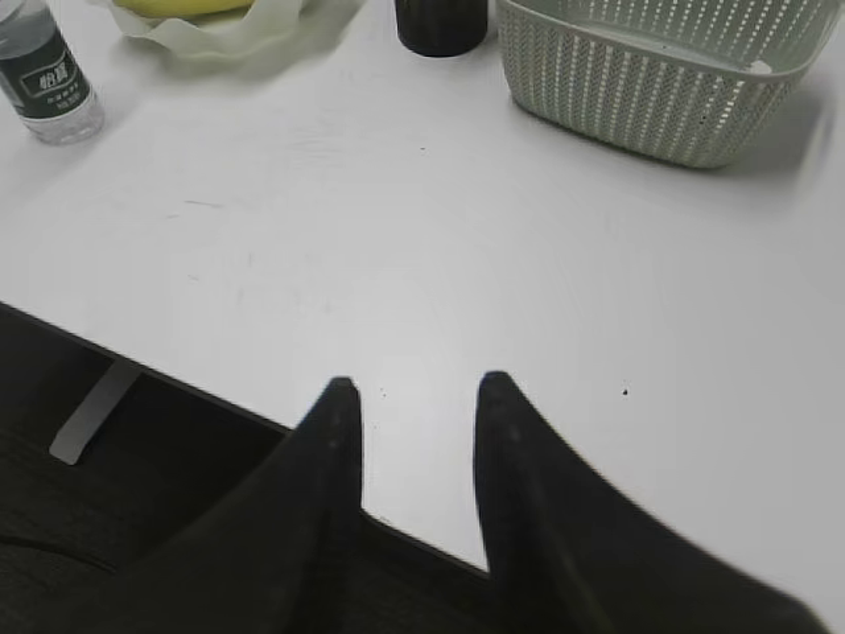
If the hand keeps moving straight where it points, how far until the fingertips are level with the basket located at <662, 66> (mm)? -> 295 mm.
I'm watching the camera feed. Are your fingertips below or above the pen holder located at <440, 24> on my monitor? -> Below.
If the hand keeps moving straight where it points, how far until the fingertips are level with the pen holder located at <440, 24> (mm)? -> 445 mm.
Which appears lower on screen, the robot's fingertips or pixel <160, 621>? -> Pixel <160, 621>.
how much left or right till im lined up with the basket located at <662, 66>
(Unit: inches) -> 5.8 in to the right.
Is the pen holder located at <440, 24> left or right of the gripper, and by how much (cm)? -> 2.5 cm to the right.
